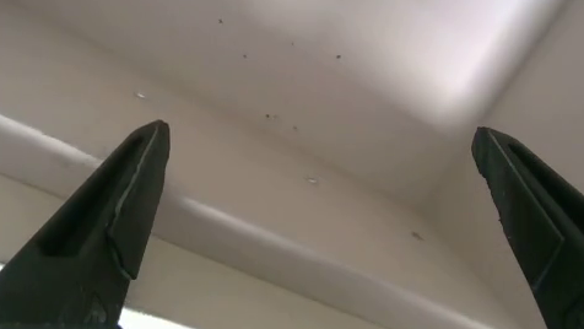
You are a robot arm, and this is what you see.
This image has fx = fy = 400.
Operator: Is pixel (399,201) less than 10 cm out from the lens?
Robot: No.
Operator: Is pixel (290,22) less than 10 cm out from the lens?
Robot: No.
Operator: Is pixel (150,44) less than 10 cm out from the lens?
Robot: No.
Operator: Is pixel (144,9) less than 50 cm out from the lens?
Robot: Yes.
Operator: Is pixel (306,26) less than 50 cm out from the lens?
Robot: Yes.
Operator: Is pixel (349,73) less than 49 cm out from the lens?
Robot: Yes.
